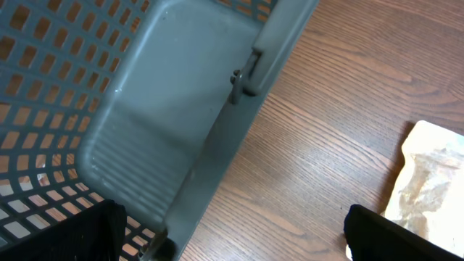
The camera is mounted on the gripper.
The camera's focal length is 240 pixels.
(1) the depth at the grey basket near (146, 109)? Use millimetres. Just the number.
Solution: 393
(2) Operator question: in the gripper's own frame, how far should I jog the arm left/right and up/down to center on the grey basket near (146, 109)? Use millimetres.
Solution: 145 left, then 67 down
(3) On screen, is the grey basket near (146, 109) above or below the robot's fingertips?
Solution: above
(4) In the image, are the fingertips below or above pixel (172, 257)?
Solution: above
